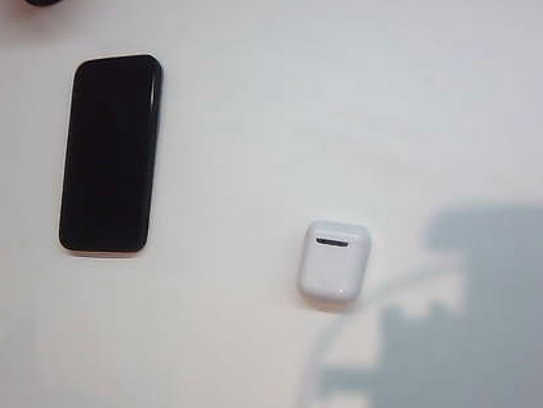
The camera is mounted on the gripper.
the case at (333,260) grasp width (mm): 44
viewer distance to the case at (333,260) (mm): 401
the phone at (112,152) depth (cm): 49.1
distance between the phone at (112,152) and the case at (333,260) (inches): 8.3
